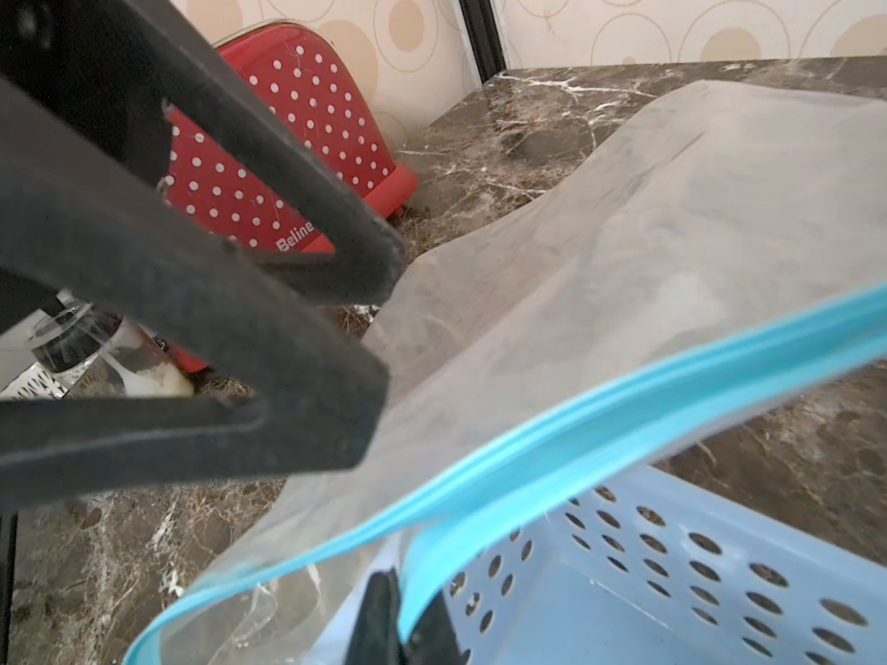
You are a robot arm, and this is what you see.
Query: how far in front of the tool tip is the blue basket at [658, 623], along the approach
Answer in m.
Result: 0.053 m
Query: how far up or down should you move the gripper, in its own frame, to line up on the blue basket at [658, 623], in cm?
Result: 8.8 cm down
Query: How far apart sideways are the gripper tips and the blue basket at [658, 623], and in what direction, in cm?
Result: 9.5 cm right
